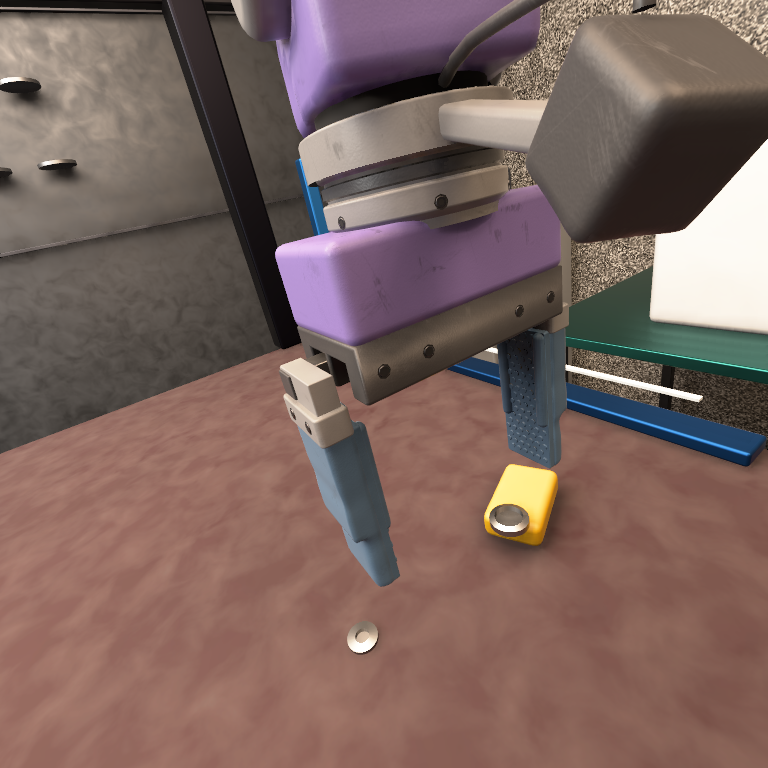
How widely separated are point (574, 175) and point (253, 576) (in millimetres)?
451

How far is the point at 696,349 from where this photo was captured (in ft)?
2.80

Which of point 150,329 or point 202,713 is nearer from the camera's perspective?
point 202,713

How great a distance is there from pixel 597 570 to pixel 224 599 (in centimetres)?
34.8

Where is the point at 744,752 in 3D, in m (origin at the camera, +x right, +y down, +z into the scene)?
(0.204, 0.209, 0.227)

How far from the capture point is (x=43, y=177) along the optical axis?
135.1 cm

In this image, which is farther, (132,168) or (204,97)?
(132,168)

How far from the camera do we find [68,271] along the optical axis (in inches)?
56.98

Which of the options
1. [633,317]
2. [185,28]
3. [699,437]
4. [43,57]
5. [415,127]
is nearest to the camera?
[415,127]

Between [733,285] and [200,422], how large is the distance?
1.14m

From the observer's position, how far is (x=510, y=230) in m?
0.14

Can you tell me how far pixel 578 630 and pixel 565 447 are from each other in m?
0.24

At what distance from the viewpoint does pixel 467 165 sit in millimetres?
113

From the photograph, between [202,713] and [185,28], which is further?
[185,28]

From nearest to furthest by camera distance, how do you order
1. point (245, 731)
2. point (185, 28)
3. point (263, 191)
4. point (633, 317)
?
point (245, 731), point (185, 28), point (633, 317), point (263, 191)

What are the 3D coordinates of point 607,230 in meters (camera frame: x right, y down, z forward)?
(0.036, -0.025, 0.065)

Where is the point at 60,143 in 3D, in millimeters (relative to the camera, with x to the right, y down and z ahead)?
(-1094, -813, 1353)

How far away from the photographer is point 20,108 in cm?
128.3

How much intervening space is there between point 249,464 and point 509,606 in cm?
42.2

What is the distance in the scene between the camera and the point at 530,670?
28.6 centimetres

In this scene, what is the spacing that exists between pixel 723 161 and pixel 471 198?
0.07 metres

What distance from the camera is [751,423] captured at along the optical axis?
157.2 cm

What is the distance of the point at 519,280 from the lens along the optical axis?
0.476 ft
